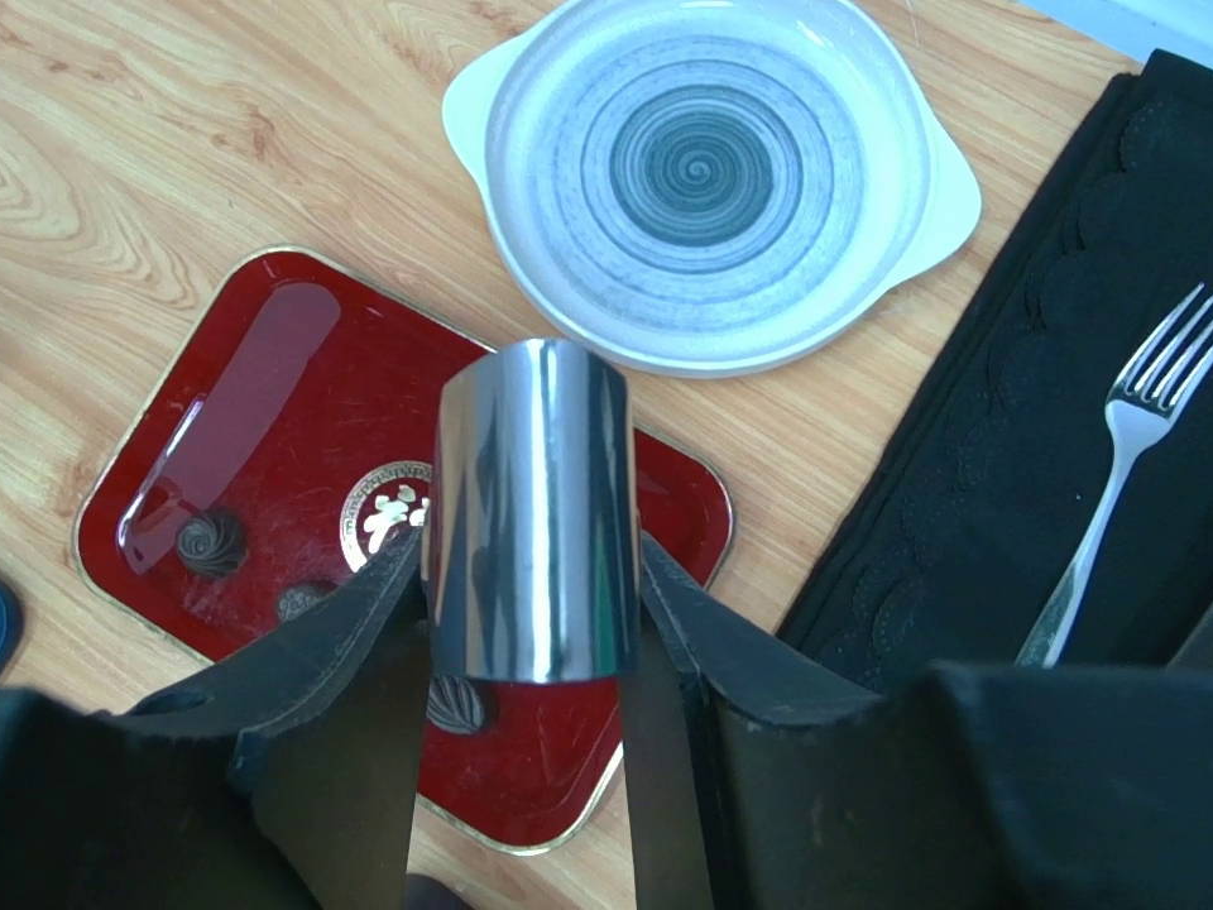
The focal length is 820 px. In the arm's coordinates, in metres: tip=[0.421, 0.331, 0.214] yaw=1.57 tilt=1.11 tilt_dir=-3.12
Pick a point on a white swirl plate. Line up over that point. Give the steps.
White swirl plate: pixel (708, 149)
Where the gripper would land: (516, 545)
Error right in the picture ≈ 0.072 m
Error up in the picture ≈ 0.191 m
Picture right, in the arm's axes = (cos(yaw), sin(yaw)) = (cos(1.57), sin(1.57)) = (0.001, 1.000)
Picture up, in the arm's axes = (-sin(yaw), cos(yaw)) = (-1.000, 0.001)
Move = error right × picture right + error up × picture up = 0.072 × (0.001, 1.000) + 0.191 × (-1.000, 0.001) = (-0.191, 0.072) m
New position = tip + move = (0.421, 0.331) + (-0.191, 0.072) = (0.230, 0.403) m
Length of the move = √((-0.191)² + 0.072²) = 0.204 m
Lined up already (within 0.02 m)? 0.204 ≥ 0.02, so no
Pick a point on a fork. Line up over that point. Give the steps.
Fork: pixel (1163, 374)
Where the gripper would land: (516, 545)
Error right in the picture ≈ 0.247 m
Error up in the picture ≈ 0.084 m
Picture right, in the arm's axes = (cos(yaw), sin(yaw)) = (cos(1.57), sin(1.57)) = (0.001, 1.000)
Picture up, in the arm's axes = (-sin(yaw), cos(yaw)) = (-1.000, 0.001)
Move = error right × picture right + error up × picture up = 0.247 × (0.001, 1.000) + 0.084 × (-1.000, 0.001) = (-0.084, 0.247) m
New position = tip + move = (0.421, 0.331) + (-0.084, 0.247) = (0.337, 0.578) m
Length of the move = √((-0.084)² + 0.247²) = 0.261 m
Lined up already (within 0.02 m)? 0.261 ≥ 0.02, so no
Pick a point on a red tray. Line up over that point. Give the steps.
Red tray: pixel (281, 434)
Where the gripper would land: (516, 545)
Error right in the picture ≈ -0.115 m
Error up in the picture ≈ 0.071 m
Picture right, in the arm's axes = (cos(yaw), sin(yaw)) = (cos(1.57), sin(1.57)) = (0.001, 1.000)
Picture up, in the arm's axes = (-sin(yaw), cos(yaw)) = (-1.000, 0.001)
Move = error right × picture right + error up × picture up = -0.115 × (0.001, 1.000) + 0.071 × (-1.000, 0.001) = (-0.071, -0.115) m
New position = tip + move = (0.421, 0.331) + (-0.071, -0.115) = (0.350, 0.216) m
Length of the move = √((-0.071)² + (-0.115)²) = 0.135 m
Lined up already (within 0.02 m)? 0.135 ≥ 0.02, so no
